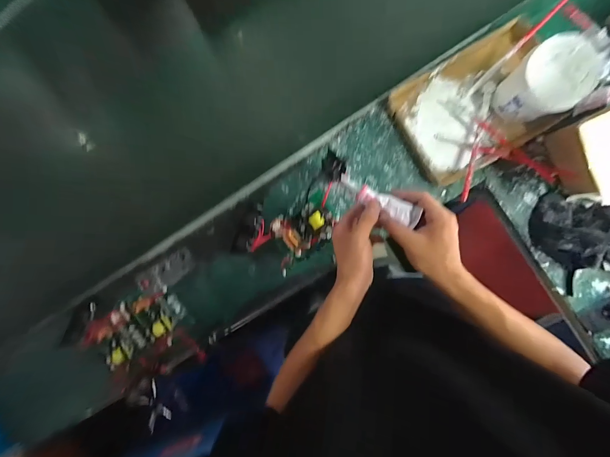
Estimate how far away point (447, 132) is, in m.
0.561
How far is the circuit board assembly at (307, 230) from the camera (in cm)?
62.7
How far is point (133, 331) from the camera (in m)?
0.649
